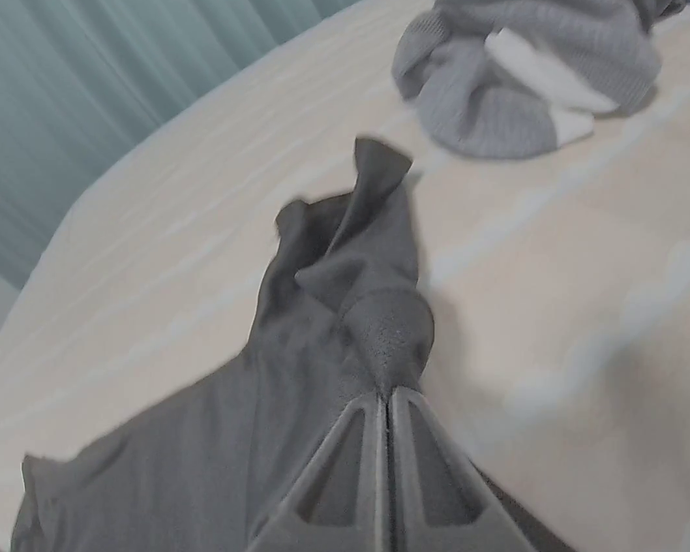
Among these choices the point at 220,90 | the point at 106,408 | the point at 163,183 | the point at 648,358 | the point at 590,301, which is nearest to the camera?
the point at 648,358

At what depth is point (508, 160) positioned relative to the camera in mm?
177

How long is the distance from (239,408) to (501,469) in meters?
0.126

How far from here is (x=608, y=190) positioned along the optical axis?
135 mm

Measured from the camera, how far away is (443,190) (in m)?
0.191

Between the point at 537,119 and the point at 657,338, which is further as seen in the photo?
the point at 537,119

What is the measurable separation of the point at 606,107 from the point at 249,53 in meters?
1.341

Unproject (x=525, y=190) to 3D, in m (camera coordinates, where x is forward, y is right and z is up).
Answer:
(0.161, 0.097, 0.044)

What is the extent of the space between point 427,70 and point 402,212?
0.491ft

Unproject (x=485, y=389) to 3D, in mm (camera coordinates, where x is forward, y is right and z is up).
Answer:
(125, 54, -46)

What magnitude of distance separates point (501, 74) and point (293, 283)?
0.196m

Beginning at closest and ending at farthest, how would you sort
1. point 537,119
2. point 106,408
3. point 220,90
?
point 537,119 → point 106,408 → point 220,90

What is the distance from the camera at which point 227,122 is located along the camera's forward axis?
0.533m

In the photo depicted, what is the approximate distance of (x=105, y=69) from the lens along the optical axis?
103.9 centimetres

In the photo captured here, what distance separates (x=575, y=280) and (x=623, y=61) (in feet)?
0.433

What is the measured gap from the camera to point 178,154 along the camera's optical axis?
1.877 feet

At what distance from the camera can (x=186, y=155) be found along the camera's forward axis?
1.766 ft

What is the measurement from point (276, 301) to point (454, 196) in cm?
11.7

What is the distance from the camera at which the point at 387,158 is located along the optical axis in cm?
18.5

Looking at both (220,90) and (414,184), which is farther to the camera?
(220,90)

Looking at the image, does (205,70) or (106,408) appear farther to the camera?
(205,70)

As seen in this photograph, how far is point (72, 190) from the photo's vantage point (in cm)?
139.3

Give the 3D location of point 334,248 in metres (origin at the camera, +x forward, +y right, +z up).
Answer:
(0.179, -0.005, 0.014)
